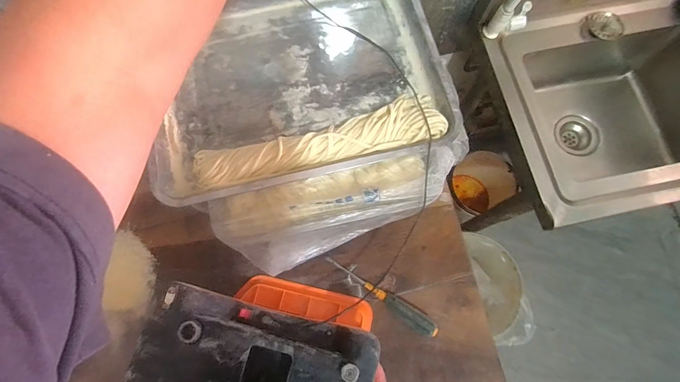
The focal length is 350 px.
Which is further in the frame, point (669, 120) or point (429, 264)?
point (669, 120)

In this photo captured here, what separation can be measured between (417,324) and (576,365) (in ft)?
3.713

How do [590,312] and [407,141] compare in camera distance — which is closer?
[407,141]

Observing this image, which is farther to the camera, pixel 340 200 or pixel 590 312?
pixel 590 312

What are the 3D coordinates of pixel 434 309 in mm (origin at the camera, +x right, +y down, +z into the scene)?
(144, 180, 528)

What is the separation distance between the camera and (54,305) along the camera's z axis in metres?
0.152

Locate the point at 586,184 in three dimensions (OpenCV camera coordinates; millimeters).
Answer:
(545, -14, 769)

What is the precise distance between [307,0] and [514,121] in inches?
18.36

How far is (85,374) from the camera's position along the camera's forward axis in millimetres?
503

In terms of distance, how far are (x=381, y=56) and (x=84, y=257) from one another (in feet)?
1.644

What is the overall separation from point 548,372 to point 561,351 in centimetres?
9.0

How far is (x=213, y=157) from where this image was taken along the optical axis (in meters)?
0.496

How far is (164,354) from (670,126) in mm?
1228

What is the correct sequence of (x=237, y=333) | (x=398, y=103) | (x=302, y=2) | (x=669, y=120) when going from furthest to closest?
(x=669, y=120)
(x=302, y=2)
(x=398, y=103)
(x=237, y=333)

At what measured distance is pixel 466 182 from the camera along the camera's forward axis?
1402 millimetres

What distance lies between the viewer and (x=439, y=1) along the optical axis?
0.726 meters

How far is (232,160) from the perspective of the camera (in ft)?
1.598

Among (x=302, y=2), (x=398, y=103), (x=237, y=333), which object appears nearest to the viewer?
(x=237, y=333)

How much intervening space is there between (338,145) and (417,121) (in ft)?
0.391

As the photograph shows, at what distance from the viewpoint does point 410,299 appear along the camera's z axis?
53.2cm

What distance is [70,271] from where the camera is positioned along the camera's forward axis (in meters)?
0.156

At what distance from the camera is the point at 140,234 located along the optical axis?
565mm

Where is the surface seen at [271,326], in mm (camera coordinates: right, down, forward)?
(-89, 177, 453)
